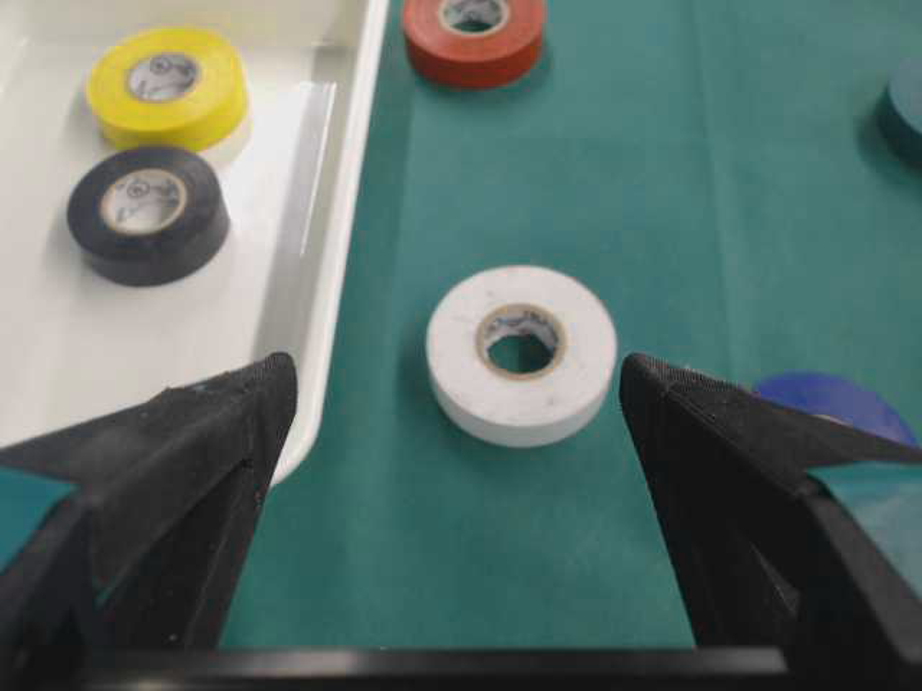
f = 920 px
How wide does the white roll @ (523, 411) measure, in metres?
0.075 metres
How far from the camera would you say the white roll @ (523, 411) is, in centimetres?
35.5 centimetres
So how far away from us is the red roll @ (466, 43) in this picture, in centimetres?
46.5 centimetres
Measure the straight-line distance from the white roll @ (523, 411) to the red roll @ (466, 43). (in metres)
0.210 metres
